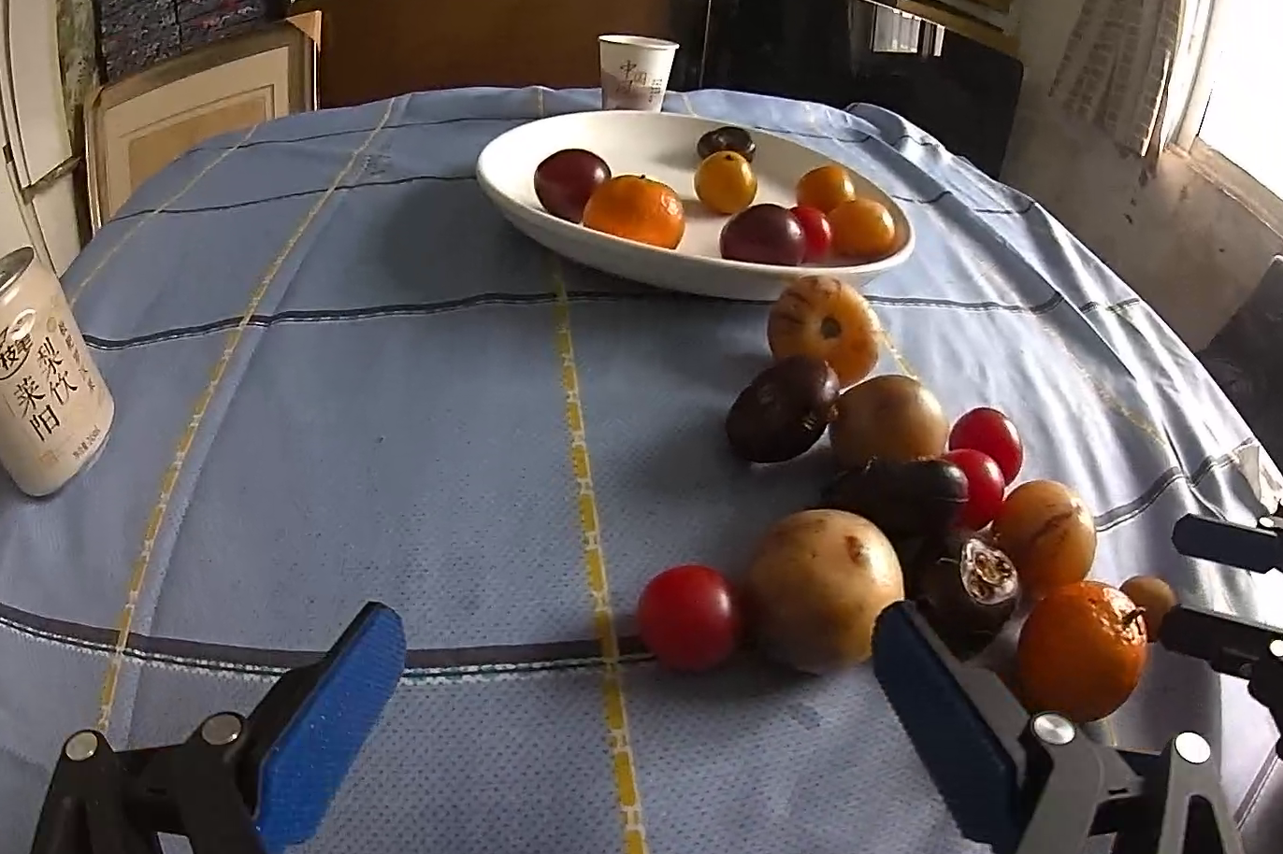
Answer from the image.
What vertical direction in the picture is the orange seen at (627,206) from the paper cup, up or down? down
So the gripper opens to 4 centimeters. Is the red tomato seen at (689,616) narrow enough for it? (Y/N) Y
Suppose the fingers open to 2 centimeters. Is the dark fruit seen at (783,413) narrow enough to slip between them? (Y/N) N
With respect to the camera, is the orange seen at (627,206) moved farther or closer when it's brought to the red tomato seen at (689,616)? closer
